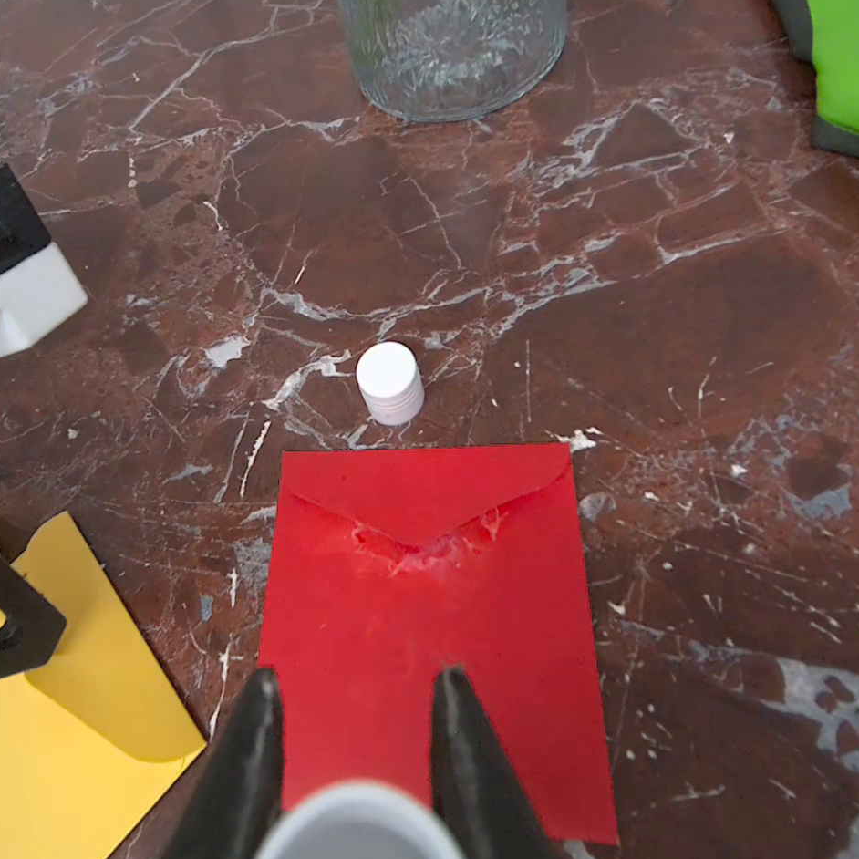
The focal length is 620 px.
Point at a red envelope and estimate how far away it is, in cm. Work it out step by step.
Location: (424, 557)
Edges: (260, 654), (592, 643)
Span in the image = √((592 − 260)² + (654 − 643)²) = 332 px
Actual span ≈ 10.9 cm
Distance from the camera = focal length × actual span / span in the image = 620 × 10.9 / 332 = 20.4 cm
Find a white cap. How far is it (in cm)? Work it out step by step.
Location: (388, 375)
Edges: (376, 345), (405, 422)
Span in the image = √((405 − 376)² + (422 − 345)²) = 82 px
Actual span ≈ 3.0 cm
Distance from the camera = focal length × actual span / span in the image = 620 × 3.0 / 82 = 22.7 cm
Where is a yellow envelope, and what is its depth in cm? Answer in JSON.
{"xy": [5, 781], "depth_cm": 20.8}
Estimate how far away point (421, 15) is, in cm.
29.8
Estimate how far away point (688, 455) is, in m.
0.216
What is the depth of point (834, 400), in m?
0.214
